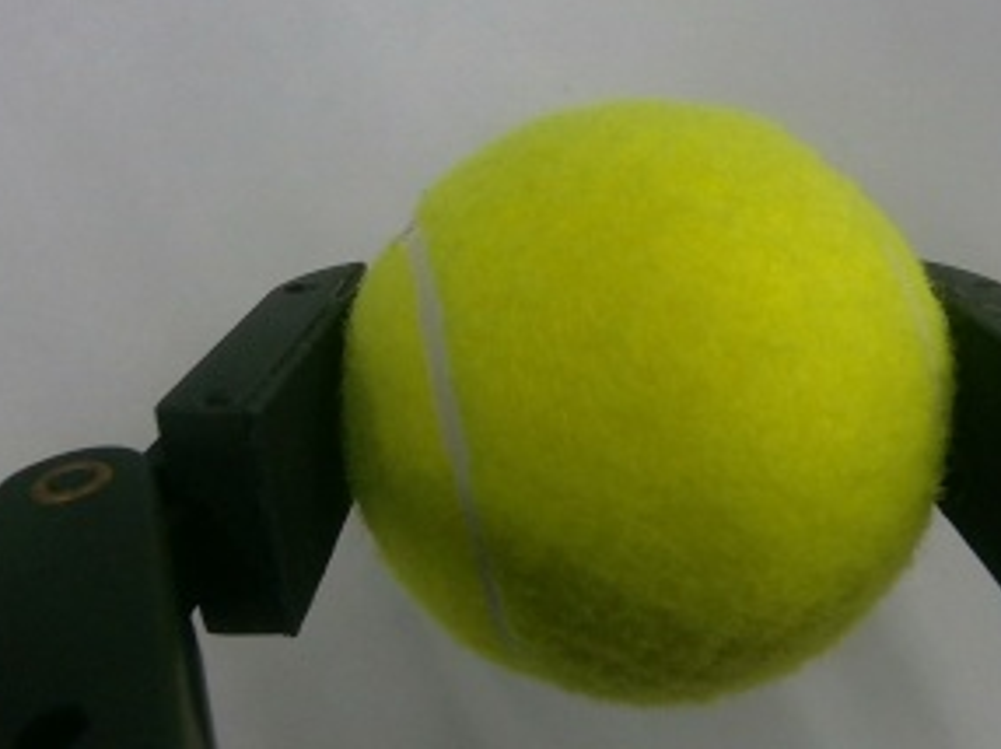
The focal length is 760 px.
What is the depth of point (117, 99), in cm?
15.9
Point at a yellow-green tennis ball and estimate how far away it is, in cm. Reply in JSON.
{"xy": [645, 348], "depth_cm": 6.8}
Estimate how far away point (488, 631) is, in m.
0.076
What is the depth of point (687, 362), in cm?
6.8
